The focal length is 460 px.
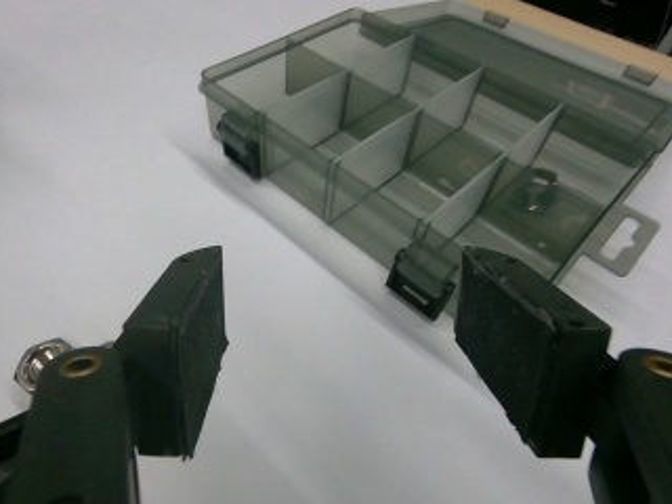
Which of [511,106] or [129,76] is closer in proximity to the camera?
[511,106]

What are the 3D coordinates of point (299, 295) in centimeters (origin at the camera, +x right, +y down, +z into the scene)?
(-1.7, 1.9, 20.6)

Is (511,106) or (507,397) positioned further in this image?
(511,106)

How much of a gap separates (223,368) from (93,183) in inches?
5.20

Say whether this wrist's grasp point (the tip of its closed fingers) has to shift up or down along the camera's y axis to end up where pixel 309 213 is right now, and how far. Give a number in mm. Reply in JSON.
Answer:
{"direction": "up", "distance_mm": 29}

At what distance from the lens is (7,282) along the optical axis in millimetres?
192

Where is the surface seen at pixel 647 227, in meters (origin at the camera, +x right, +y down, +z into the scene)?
(0.132, -0.010, 0.203)

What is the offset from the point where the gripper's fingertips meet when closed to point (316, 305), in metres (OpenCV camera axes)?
(-0.009, 0.015, 0.091)

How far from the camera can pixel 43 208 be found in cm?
22.1

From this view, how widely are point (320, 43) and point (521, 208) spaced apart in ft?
0.533

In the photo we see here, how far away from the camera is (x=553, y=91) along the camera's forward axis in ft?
1.068

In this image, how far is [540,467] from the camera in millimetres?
170

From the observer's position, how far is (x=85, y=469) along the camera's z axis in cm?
4.8

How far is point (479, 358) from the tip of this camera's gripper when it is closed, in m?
0.036

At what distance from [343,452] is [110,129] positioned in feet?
0.740

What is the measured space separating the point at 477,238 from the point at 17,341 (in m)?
0.215

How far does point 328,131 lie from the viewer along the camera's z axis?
27.1 centimetres

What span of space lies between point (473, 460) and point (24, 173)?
0.258 m

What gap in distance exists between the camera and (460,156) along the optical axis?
0.232 meters

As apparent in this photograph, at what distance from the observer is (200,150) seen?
0.262 metres

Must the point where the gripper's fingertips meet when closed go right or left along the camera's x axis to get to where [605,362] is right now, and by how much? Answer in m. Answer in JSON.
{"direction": "right", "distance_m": 0.042}

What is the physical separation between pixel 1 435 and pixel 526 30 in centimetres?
42.7

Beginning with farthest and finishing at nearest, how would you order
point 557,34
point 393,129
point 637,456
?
point 557,34 > point 393,129 > point 637,456

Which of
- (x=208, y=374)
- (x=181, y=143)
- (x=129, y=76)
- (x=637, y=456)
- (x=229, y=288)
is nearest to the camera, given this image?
(x=637, y=456)

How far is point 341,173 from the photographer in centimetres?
19.9

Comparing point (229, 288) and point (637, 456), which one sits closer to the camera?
point (637, 456)

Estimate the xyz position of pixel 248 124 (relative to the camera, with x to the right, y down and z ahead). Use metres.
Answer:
(-0.043, -0.063, 0.223)
